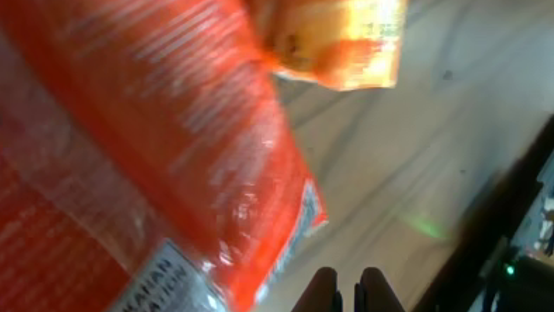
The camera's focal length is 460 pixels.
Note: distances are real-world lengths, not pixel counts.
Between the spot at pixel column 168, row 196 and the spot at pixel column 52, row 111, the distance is 2.5 cm.
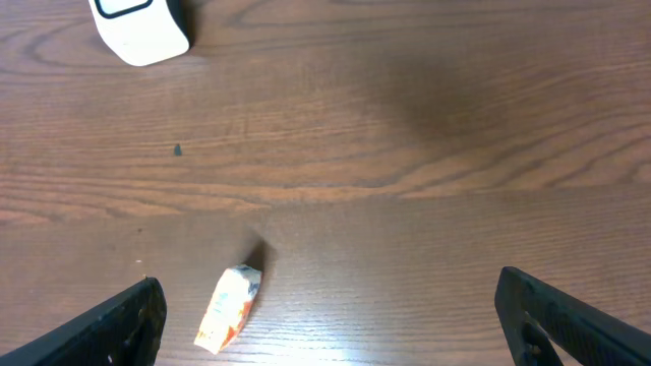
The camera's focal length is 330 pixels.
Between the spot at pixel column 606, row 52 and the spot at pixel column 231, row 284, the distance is 45.1 cm.
